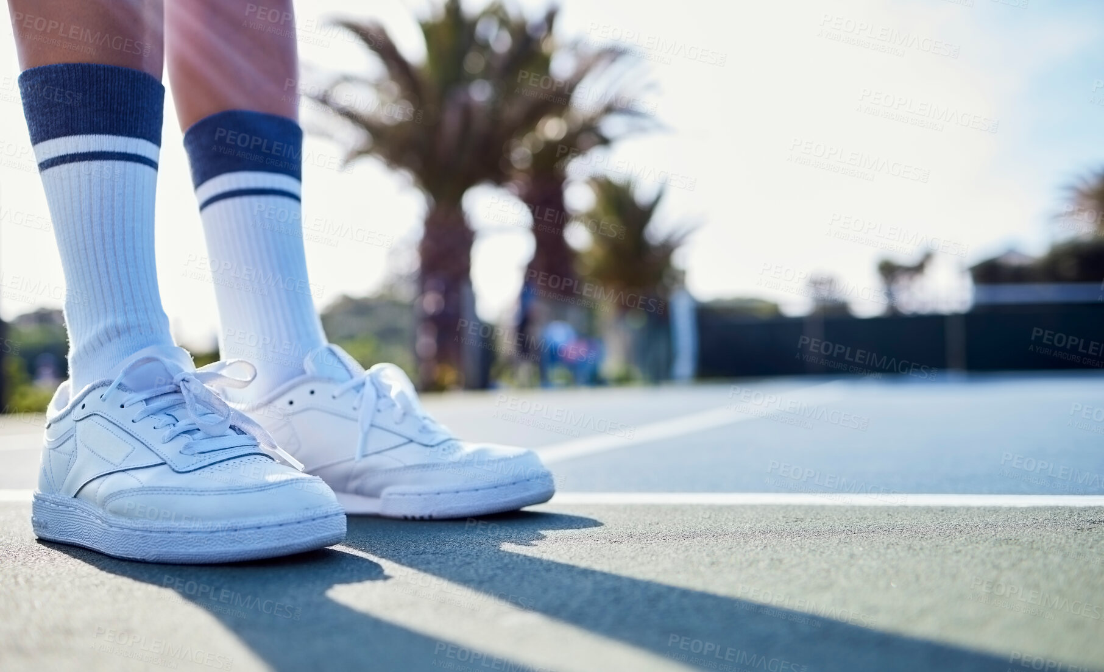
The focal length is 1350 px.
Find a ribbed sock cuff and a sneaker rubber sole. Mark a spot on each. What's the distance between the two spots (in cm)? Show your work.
Ribbed sock cuff: at (92, 102), depth: about 101.0 cm
Sneaker rubber sole: at (181, 537), depth: about 89.7 cm
Difference in the image plane: about 32.4 cm
Depth difference = 101.0 - 89.7 = 11.3 cm
Total distance = sqrt(difference in the image plane^2 + depth difference^2) = sqrt(32.4^2 + 11.3^2) = 34.3 cm
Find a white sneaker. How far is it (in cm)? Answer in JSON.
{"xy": [392, 446], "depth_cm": 109.9}
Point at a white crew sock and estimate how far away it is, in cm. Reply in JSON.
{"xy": [100, 204], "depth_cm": 101.9}
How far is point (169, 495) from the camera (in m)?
0.92
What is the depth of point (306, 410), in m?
1.12
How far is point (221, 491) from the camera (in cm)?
91.3
